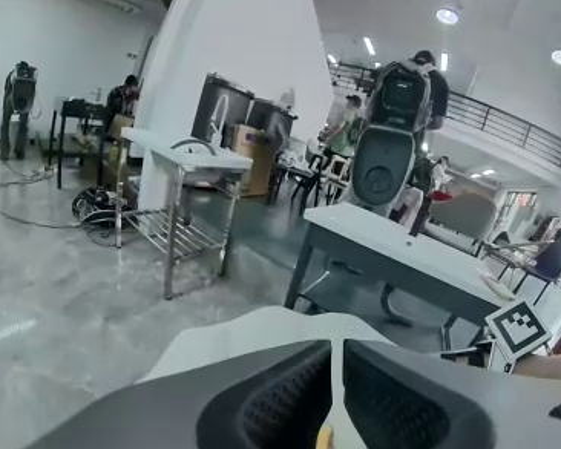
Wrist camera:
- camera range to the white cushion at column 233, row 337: 0.68 meters
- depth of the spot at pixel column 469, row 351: 0.21 meters
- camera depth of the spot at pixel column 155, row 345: 1.01 meters
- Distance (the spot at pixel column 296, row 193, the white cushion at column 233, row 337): 2.52 meters
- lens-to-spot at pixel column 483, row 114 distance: 4.03 meters
